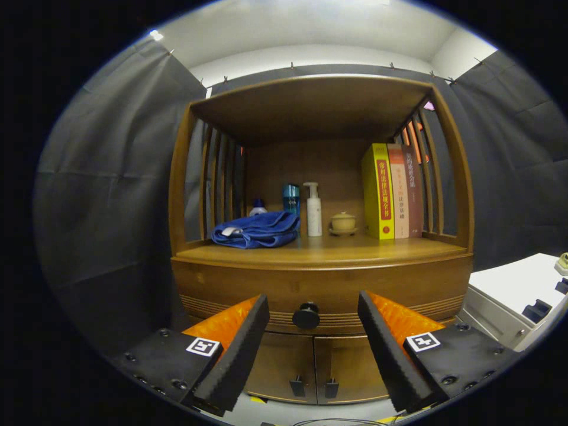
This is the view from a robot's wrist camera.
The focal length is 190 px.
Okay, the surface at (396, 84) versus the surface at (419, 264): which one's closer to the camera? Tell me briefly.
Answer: It's the surface at (419, 264).
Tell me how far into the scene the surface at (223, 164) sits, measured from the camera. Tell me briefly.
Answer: 570 millimetres from the camera.
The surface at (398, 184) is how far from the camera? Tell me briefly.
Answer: 429 millimetres.
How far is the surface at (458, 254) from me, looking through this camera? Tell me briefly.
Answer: 216 millimetres or so.
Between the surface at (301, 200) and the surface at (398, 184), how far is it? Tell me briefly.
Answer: I'd say 321 millimetres.
